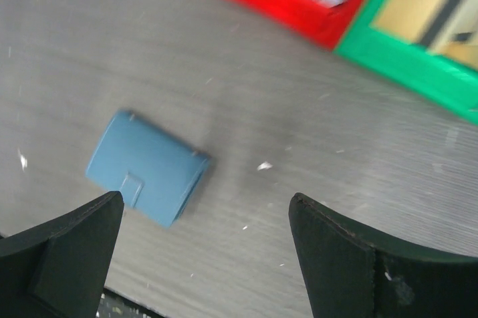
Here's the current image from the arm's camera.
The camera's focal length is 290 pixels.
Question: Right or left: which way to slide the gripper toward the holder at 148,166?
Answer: Left

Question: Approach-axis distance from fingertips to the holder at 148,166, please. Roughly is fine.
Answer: 9 centimeters

